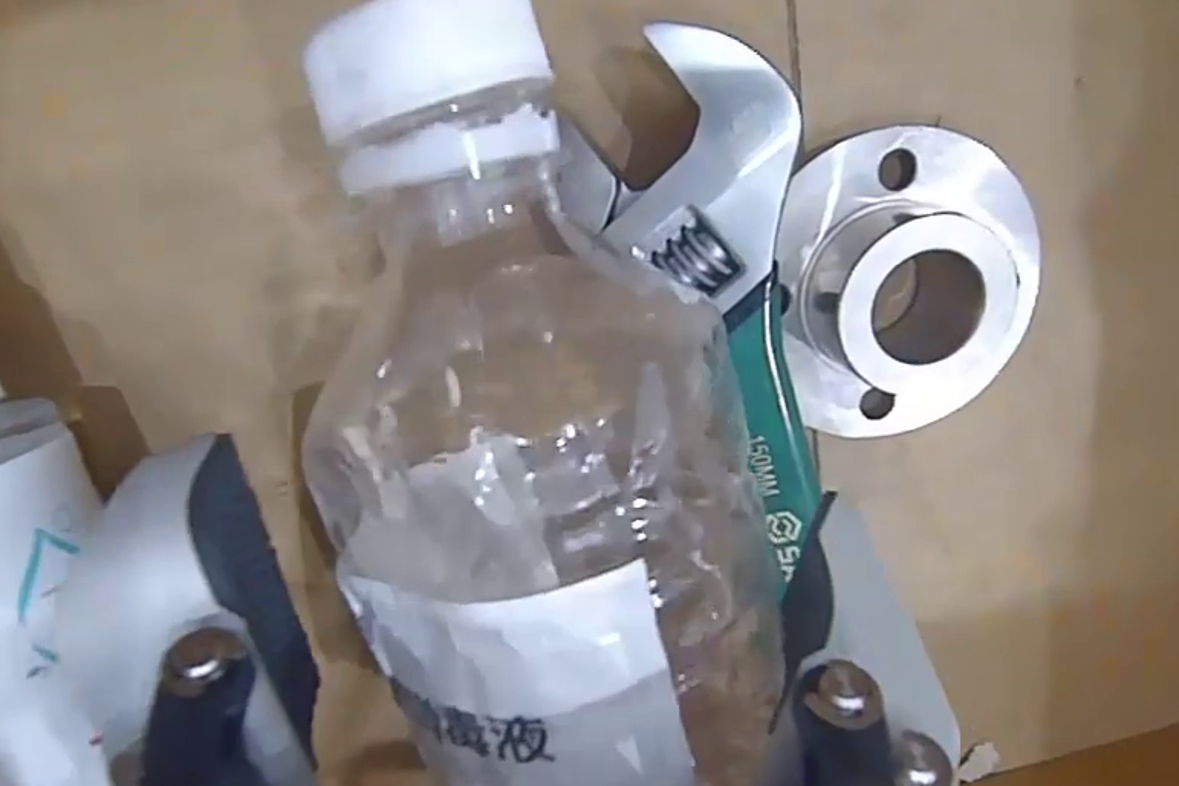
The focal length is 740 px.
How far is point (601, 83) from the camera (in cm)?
12.6
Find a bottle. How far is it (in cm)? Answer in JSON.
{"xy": [526, 436], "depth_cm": 9.1}
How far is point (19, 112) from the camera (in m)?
0.120
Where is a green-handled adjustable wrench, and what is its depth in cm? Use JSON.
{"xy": [702, 224], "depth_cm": 12.8}
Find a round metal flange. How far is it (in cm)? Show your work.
Location: (906, 246)
Edges: (895, 128), (925, 424)
Size in the image = √((925 - 895)² + (424 - 128)²) = 298 px
Actual size ≈ 5.6 cm
Depth = focal length · actual size / size in the image = 740 · 5.6 / 298 = 13.9 cm
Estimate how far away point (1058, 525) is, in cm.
16.6
